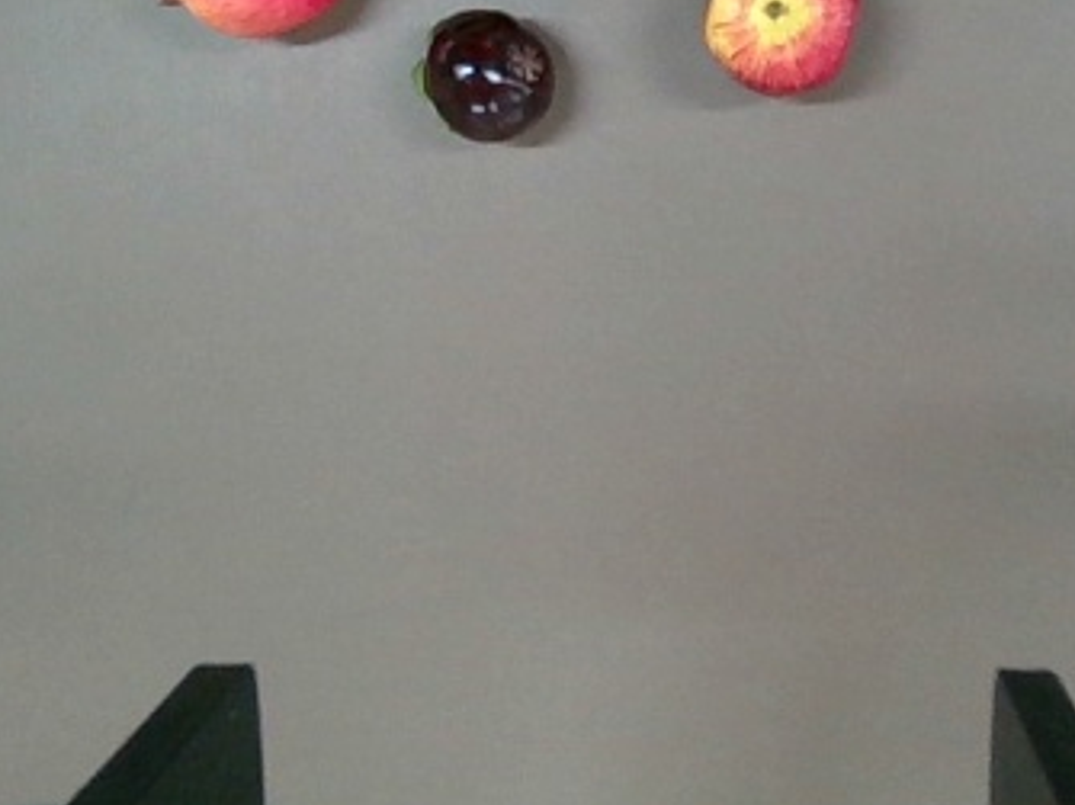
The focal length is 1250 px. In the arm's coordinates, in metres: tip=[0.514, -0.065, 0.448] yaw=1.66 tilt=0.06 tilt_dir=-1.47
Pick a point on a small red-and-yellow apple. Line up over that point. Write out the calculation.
Small red-and-yellow apple: at (781, 11)
Where the gripper would land: (741, 308)
Error right in the picture ≈ 0.022 m
Error up in the picture ≈ 0.136 m
Picture right, in the arm's axes = (cos(yaw), sin(yaw)) = (cos(1.66), sin(1.66)) = (-0.089, 0.996)
Picture up, in the arm's axes = (-sin(yaw), cos(yaw)) = (-0.996, -0.089)
Move = error right · picture right + error up · picture up = 0.022 · (-0.089, 0.996) + 0.136 · (-0.996, -0.089) = (-0.137, 0.010) m
New position = tip + move = (0.514, -0.065) + (-0.137, 0.010) = (0.377, -0.055) m
Distance to move = √((-0.137)² + 0.010²) = 0.137 m
Lined up before moving (within 0.02 m)? 0.137 ≥ 0.02, so no
